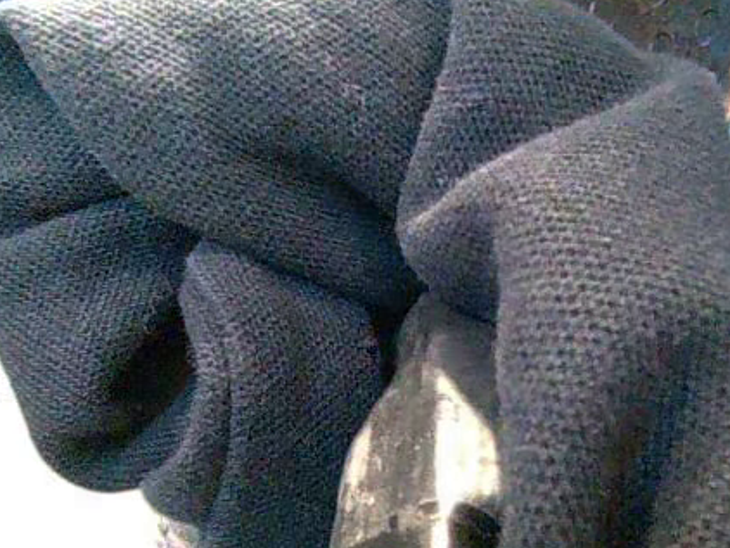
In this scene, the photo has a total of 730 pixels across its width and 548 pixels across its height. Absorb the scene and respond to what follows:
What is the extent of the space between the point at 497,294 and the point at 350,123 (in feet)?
0.075

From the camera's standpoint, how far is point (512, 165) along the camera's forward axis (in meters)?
0.062

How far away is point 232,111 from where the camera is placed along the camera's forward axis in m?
0.071

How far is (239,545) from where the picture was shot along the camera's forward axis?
8.0 cm

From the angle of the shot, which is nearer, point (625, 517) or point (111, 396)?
point (625, 517)

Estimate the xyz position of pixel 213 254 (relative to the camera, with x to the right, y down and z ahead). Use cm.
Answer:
(-1.6, -0.2, 7.6)

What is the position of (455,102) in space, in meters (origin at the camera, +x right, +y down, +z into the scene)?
(0.009, -0.017, 0.068)

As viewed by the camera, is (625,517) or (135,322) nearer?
(625,517)

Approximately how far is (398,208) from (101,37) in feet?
0.111

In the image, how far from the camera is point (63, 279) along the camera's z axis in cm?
8.1

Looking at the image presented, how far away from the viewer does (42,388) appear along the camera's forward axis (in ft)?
0.265

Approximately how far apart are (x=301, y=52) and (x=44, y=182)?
3.2 cm

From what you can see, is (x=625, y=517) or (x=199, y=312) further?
(x=199, y=312)

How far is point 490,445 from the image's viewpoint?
5.7 centimetres

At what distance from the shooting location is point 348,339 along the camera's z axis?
0.079m

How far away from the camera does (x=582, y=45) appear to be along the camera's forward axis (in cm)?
7.0

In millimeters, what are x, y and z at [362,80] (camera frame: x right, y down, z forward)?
(0, -19, 72)

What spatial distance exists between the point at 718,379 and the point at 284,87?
48 mm

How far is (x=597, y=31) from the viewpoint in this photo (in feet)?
0.235
